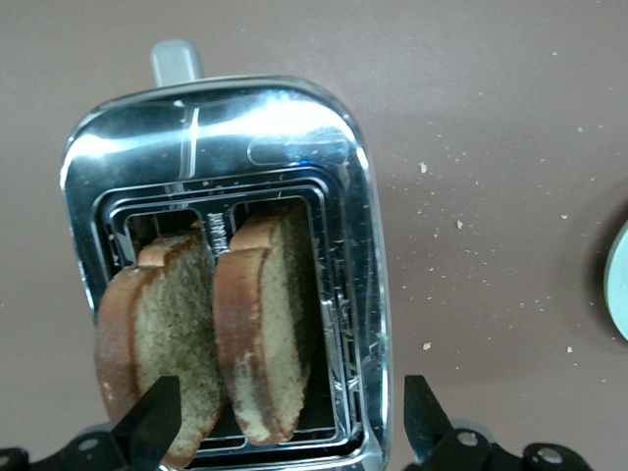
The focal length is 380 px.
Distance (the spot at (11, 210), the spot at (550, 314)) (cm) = 54
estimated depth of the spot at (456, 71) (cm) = 33
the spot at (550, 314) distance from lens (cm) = 39
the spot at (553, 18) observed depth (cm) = 31
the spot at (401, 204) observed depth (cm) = 36
